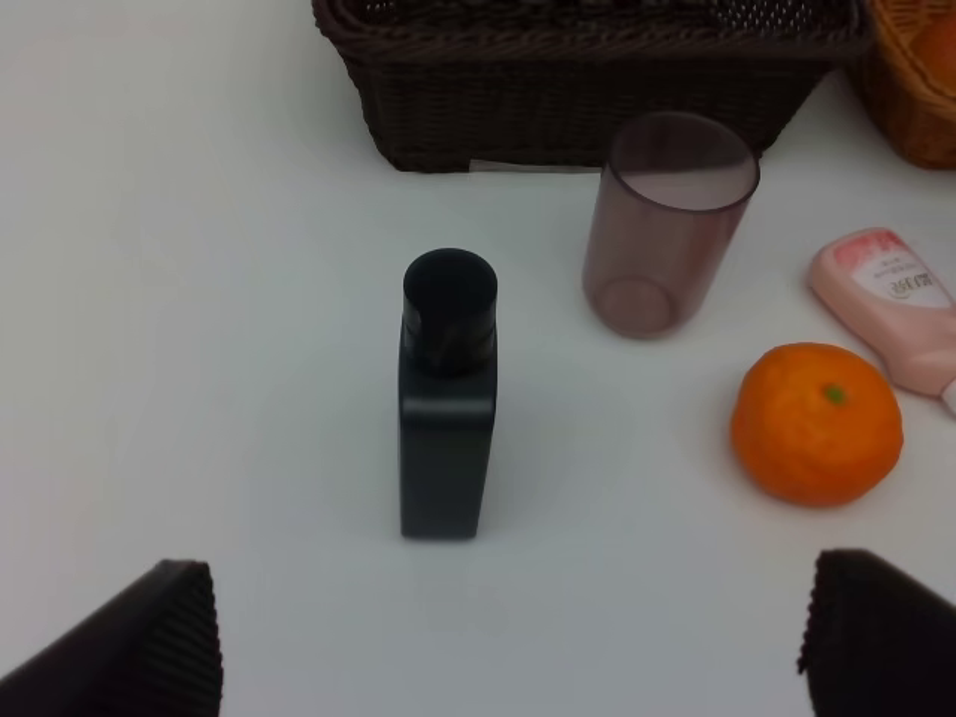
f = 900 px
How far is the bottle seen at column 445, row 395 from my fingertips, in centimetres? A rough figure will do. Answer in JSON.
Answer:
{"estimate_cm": 17}
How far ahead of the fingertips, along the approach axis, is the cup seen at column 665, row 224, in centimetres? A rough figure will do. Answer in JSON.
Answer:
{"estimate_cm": 28}
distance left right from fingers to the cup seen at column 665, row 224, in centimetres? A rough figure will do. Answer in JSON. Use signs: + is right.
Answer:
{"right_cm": 7}
